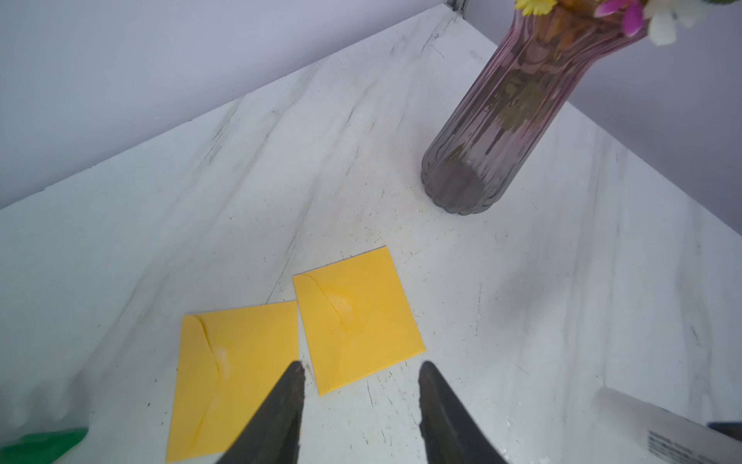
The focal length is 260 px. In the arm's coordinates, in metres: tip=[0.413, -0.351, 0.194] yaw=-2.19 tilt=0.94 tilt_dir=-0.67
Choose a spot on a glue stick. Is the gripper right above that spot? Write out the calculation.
Glue stick: at (662, 426)
Spot straight below the gripper: (352, 370)
Gap right in the picture ≈ 0.168 m
Gap up in the picture ≈ -0.025 m
Picture right, in the arm's axes = (cos(yaw), sin(yaw)) = (cos(-2.19), sin(-2.19)) = (-0.580, -0.814)
Picture up, in the arm's axes = (-sin(yaw), cos(yaw)) = (0.814, -0.580)
Move = gap right × picture right + gap up × picture up = 0.168 × (-0.580, -0.814) + (-0.025) × (0.814, -0.580) = (-0.118, -0.122) m
New position = tip + move = (0.413, -0.351) + (-0.118, -0.122) = (0.295, -0.473) m
Distance to move = √((-0.118)² + (-0.122)²) = 0.170 m
Lined up (within 0.02 m)? 0.170 ≥ 0.02, so no
